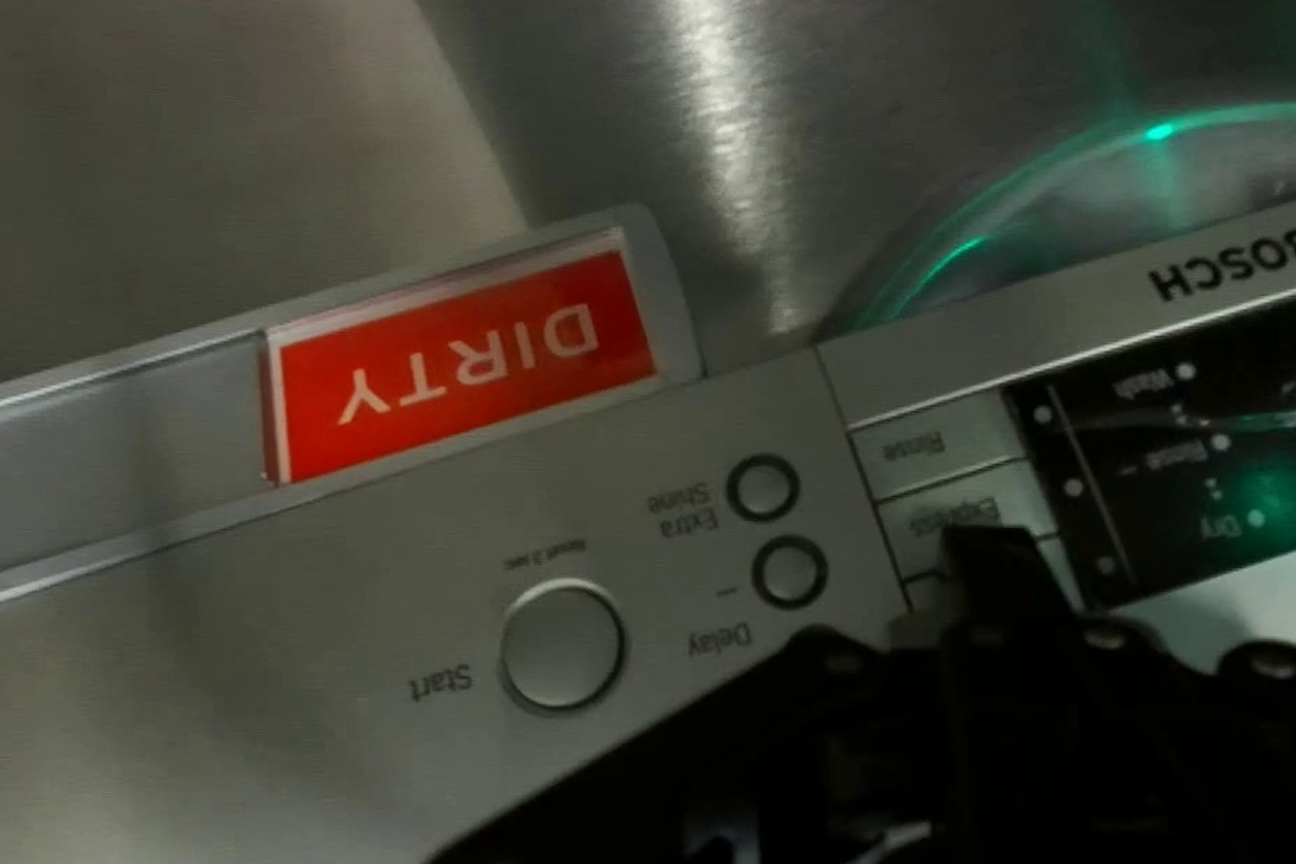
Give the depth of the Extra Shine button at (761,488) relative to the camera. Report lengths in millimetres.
Its depth is about 184 millimetres.
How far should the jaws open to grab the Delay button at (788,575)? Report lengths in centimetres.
1.3 centimetres
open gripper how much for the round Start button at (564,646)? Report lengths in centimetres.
I'd say 2.2 centimetres.
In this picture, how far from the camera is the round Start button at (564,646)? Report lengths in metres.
About 0.176 metres from the camera.
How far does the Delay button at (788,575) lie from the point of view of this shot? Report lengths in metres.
I'd say 0.178 metres.
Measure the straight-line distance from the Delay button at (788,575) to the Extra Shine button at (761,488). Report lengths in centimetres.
They're about 1.7 centimetres apart.
